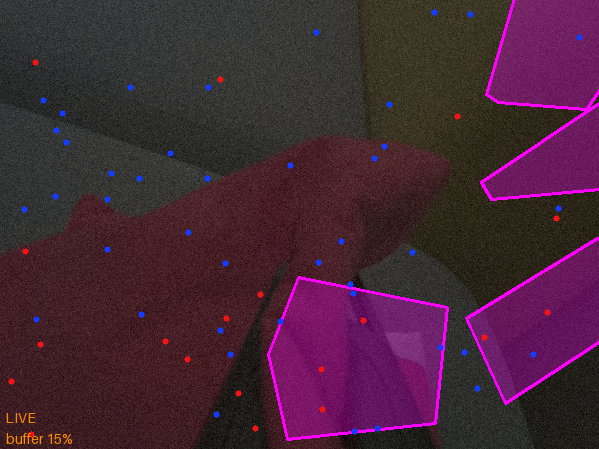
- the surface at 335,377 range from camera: 7.0 centimeters
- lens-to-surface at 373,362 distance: 7.0 centimeters
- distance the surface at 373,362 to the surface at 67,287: 10.7 centimeters
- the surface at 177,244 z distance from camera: 11.4 centimeters
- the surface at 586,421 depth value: 48.9 centimeters
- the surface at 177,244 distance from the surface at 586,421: 60.2 centimeters
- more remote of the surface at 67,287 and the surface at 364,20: the surface at 364,20
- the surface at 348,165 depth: 10.8 centimeters
